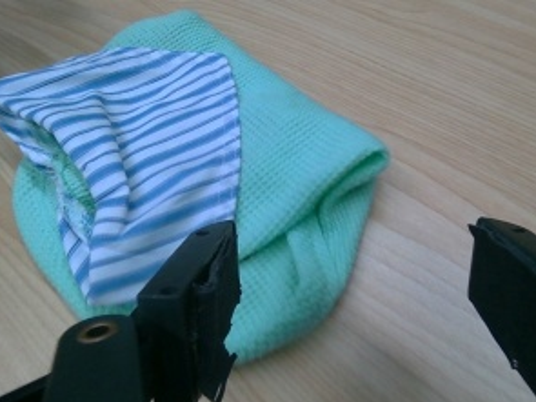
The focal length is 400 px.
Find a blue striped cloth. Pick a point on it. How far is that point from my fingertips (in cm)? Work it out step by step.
Where the fingertips would meet: at (352, 241), depth ~ 11.2 cm
Blue striped cloth: at (128, 108), depth ~ 17.6 cm
Forward = object depth - fingertip depth = 17.6 - 11.2 = 6.4 cm
Right of the fingertips ~ -9.5 cm
Down from the fingertips ~ -5.6 cm
Distance = sqrt(forward**2 + right**2 + down**2) = sqrt(6.4**2 + (-9.5)**2 + (-5.6)**2) = 12.8 cm
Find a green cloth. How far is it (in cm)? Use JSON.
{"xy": [315, 160], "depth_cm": 15.2}
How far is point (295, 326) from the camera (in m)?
0.131
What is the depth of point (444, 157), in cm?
17.8
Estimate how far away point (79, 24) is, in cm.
24.5
